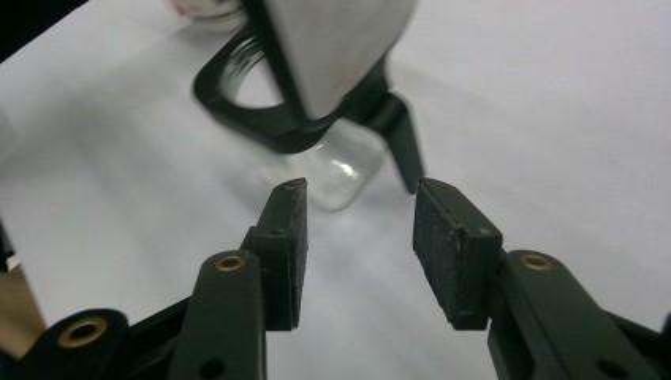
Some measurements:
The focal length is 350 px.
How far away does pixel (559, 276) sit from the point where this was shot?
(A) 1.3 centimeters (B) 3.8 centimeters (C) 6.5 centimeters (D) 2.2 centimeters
C
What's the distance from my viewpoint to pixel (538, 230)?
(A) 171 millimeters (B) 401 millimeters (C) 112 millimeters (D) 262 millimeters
A
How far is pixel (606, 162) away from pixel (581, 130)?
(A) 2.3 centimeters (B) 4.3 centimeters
A
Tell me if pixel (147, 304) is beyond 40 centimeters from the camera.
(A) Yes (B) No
B
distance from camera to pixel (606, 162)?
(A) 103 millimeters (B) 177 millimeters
B
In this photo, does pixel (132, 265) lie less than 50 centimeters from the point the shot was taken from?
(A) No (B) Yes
B
